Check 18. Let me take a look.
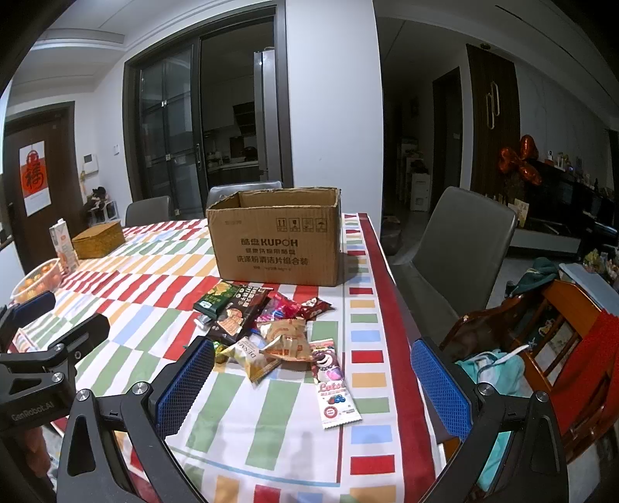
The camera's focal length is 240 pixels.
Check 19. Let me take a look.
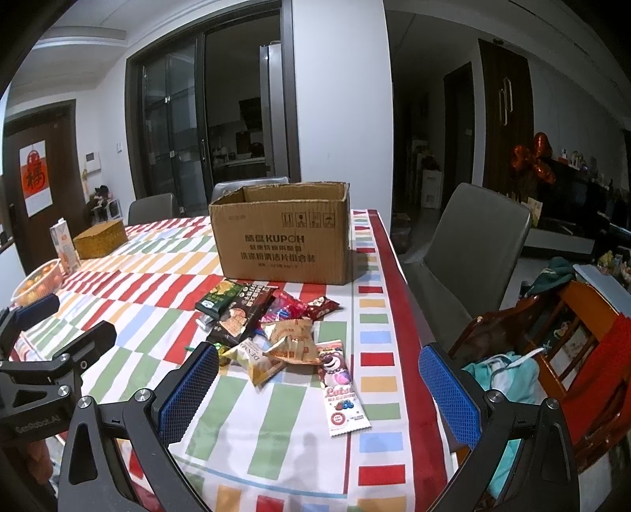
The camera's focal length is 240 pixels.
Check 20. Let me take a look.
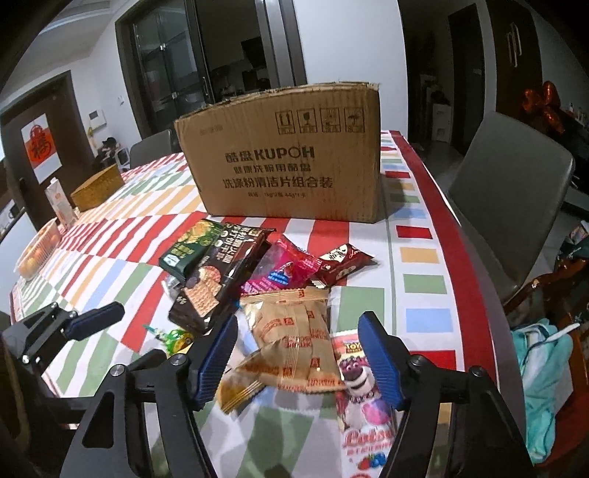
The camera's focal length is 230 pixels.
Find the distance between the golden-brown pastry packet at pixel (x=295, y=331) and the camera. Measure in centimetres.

12.8 centimetres.

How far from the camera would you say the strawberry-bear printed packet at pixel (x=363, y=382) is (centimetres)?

12.0 centimetres.

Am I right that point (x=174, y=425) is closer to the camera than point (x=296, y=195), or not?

Yes.

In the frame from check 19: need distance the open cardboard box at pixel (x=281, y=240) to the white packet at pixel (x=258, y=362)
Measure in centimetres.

20.0 centimetres.

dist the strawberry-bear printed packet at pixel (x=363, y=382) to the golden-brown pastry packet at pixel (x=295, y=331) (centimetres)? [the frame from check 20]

5.5 centimetres.

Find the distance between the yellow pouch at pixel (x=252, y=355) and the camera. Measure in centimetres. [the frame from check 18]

26.1 centimetres.

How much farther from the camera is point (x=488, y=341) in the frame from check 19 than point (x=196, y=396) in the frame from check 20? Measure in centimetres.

35.7 centimetres.

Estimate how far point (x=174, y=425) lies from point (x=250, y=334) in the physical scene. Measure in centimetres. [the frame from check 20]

12.8 centimetres.

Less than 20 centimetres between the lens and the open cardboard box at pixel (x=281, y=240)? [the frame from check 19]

No.

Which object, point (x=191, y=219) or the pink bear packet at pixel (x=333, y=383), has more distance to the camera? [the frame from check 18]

Point (x=191, y=219).

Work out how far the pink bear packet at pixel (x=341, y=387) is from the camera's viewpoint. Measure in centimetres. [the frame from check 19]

23.1 centimetres.

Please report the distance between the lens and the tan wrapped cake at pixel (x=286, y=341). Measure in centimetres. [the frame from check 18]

26.5 centimetres.

